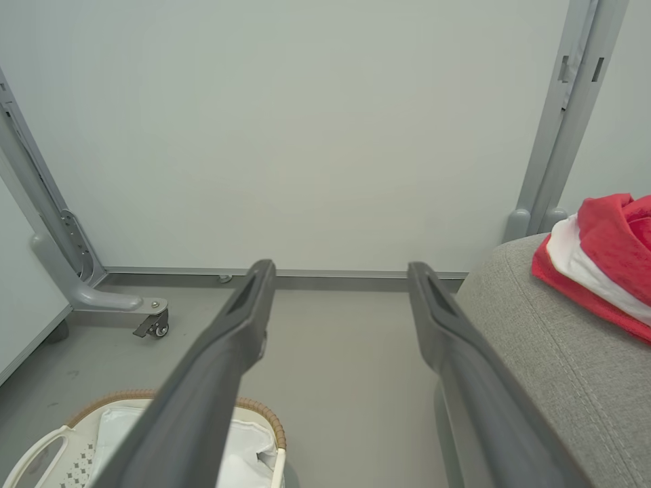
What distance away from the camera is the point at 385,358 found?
653 millimetres

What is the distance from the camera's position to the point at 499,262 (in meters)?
0.38

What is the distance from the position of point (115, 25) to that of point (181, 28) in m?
0.11

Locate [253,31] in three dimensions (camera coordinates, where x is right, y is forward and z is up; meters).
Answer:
(-0.115, 0.520, 0.338)

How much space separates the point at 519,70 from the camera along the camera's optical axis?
51.7 cm

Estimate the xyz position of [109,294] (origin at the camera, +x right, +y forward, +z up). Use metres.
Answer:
(-0.470, 0.718, -0.110)

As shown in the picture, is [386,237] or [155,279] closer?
[386,237]

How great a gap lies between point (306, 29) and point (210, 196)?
0.36m

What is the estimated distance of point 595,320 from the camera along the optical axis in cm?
26.5

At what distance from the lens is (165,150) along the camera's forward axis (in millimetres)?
647

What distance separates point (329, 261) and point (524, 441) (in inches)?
27.73

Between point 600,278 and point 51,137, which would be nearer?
point 600,278

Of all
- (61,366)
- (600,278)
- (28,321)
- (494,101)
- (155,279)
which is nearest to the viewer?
(600,278)

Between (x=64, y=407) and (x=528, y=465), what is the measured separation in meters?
0.81

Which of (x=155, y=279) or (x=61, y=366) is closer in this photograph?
(x=61, y=366)

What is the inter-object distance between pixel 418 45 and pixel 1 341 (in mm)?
872

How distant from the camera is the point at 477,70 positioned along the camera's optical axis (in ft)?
1.72

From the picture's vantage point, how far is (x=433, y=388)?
59.2cm

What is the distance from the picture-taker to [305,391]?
60.4cm

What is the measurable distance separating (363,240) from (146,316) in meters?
0.50

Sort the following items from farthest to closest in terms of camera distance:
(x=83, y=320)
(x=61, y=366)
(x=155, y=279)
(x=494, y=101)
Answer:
(x=155, y=279) → (x=83, y=320) → (x=61, y=366) → (x=494, y=101)

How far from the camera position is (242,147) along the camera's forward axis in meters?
0.63

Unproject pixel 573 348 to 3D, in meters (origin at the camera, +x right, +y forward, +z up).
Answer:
(0.199, 0.259, -0.084)
